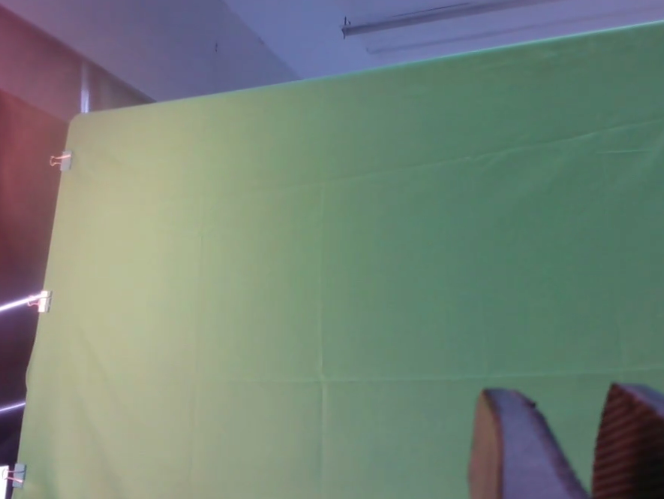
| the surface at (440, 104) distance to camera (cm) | 86 |
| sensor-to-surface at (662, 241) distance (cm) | 72 |
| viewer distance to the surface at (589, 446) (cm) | 70 |
